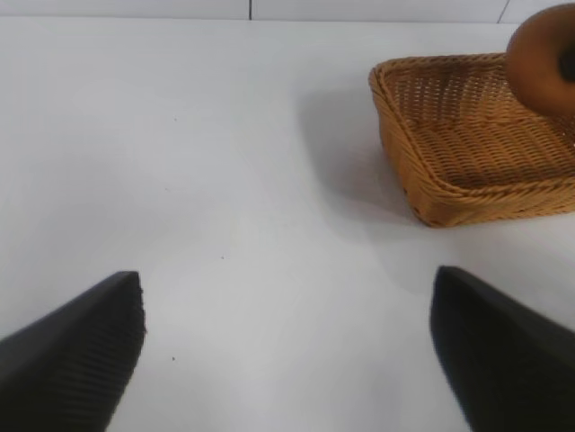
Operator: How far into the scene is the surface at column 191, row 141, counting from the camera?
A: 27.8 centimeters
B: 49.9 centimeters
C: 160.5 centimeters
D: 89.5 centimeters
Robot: B
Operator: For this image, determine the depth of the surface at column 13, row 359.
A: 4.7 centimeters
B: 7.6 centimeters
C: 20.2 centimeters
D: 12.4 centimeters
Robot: B
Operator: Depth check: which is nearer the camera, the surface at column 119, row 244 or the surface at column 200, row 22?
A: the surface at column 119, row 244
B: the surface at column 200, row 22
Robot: A
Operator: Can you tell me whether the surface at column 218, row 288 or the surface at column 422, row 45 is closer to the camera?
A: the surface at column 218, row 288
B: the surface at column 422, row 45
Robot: A
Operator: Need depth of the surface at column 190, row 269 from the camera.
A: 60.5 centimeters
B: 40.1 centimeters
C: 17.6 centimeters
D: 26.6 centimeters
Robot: B
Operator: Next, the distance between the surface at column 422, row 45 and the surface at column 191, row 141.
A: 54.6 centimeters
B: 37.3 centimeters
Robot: B
